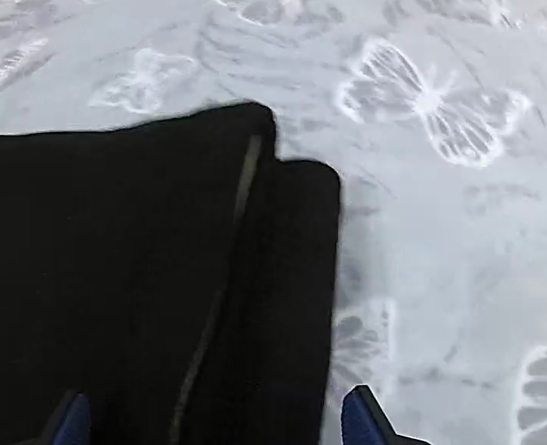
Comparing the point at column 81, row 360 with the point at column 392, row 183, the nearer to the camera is the point at column 81, row 360.
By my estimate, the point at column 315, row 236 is 0.173 m from the camera.
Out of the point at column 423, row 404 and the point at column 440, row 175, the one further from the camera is the point at column 440, row 175.
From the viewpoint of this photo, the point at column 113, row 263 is 0.155 m away.
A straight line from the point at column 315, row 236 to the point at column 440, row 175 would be 0.091 m long.
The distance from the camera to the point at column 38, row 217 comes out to 0.175 m.
